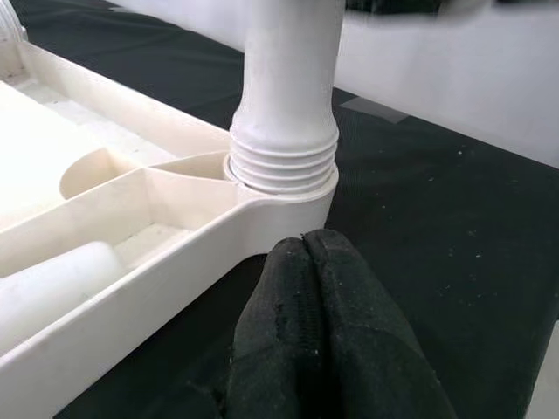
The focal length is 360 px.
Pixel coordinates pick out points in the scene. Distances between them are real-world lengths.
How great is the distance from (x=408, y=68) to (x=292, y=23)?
0.944 ft

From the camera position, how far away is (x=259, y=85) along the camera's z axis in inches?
6.06

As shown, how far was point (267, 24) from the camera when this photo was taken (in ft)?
0.452

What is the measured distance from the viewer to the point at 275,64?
14.6 cm

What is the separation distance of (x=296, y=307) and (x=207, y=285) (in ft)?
0.391

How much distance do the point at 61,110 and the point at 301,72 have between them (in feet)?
0.918

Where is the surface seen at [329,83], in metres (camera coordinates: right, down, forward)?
(0.021, -0.057, 0.160)

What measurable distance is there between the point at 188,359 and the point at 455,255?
0.167 metres

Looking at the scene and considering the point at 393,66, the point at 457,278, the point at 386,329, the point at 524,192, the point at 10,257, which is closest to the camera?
the point at 386,329

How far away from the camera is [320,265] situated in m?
0.076

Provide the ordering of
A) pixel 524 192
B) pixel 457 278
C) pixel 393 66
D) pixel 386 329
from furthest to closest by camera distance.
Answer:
pixel 393 66
pixel 524 192
pixel 457 278
pixel 386 329

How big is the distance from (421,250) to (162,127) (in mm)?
203

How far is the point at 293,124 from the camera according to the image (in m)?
0.160

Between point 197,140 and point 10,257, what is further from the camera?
point 197,140

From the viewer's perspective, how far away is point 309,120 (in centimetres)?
16.1

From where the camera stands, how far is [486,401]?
152 millimetres

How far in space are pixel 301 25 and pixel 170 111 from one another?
149 millimetres

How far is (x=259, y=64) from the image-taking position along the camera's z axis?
0.488 feet

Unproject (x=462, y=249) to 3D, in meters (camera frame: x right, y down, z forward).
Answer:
(0.114, 0.026, 0.225)

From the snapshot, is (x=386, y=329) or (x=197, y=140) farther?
(x=197, y=140)

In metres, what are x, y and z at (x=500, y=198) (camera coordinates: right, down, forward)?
(0.169, -0.008, 0.274)

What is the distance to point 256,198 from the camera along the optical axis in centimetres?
17.4
